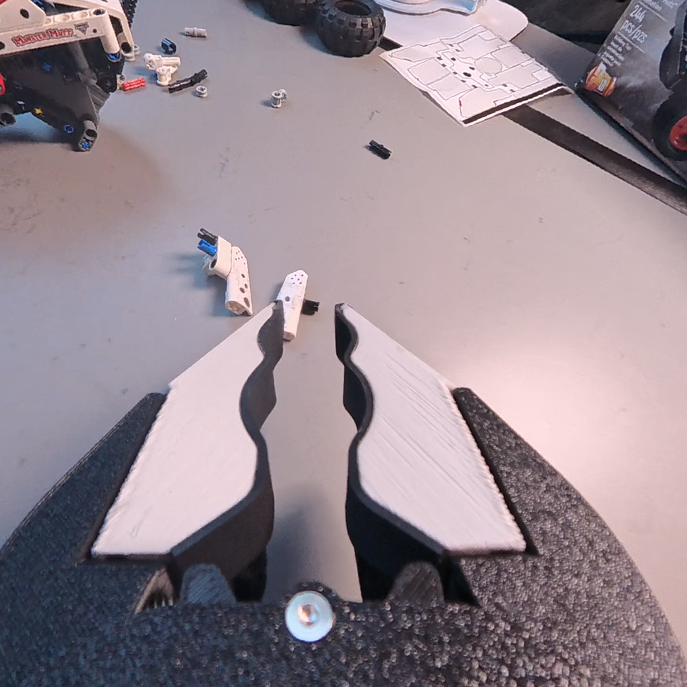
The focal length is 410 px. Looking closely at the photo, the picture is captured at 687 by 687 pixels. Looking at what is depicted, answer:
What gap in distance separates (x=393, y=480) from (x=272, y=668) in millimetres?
36

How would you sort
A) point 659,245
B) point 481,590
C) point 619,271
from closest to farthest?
1. point 481,590
2. point 619,271
3. point 659,245

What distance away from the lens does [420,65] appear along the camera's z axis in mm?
347

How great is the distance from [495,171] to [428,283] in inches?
4.79

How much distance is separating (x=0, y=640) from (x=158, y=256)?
0.186m

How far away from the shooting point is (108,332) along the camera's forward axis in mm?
181

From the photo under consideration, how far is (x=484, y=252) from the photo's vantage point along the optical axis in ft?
0.828

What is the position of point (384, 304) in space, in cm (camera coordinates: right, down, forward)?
(2.1, -2.0, 21.9)

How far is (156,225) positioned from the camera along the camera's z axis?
0.714 ft

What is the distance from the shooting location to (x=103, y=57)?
205 mm

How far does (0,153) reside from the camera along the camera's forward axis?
0.222m

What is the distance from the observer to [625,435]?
0.205 meters

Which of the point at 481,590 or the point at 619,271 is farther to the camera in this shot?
the point at 619,271

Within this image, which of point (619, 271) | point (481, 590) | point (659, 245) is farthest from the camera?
point (659, 245)

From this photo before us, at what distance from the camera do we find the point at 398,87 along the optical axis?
0.331m

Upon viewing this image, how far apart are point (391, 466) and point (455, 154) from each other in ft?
0.916

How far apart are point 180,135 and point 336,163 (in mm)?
101

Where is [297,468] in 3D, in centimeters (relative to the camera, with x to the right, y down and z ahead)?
(-1.9, 5.1, 16.7)

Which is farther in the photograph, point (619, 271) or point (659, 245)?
point (659, 245)

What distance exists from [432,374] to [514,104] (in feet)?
1.057

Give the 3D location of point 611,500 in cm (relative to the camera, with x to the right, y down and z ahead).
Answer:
(11.5, 6.8, 18.6)

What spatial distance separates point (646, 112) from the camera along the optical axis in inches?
13.06
